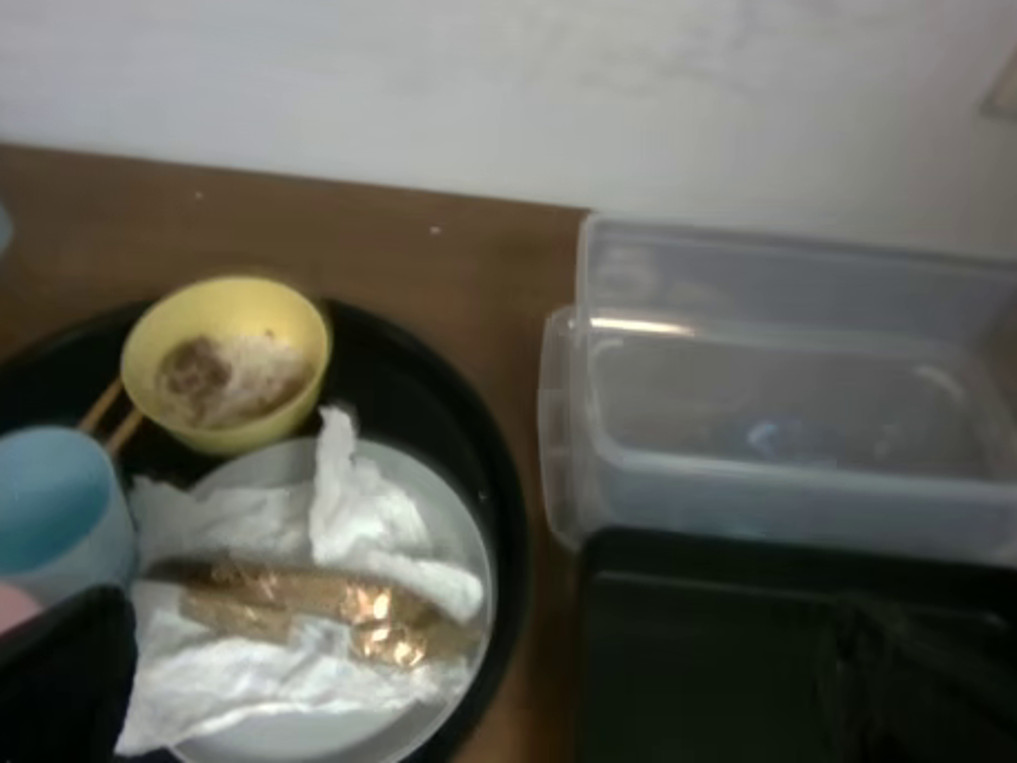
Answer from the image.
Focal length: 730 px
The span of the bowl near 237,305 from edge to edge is 4.6 inches.
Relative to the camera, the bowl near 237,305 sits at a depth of 18.8 inches.
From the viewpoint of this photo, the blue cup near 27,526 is 14.1 inches away.
